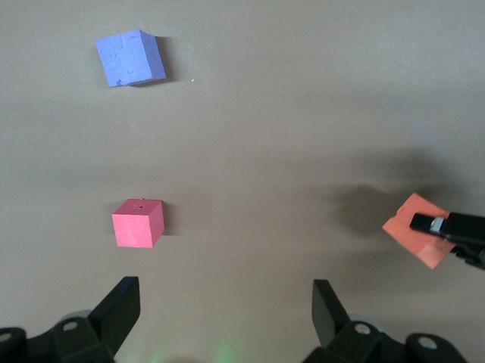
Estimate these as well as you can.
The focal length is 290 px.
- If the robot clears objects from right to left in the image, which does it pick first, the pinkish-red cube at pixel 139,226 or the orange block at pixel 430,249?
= the orange block
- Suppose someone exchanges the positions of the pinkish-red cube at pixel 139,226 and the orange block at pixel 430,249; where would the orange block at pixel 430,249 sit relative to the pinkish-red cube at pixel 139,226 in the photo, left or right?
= left
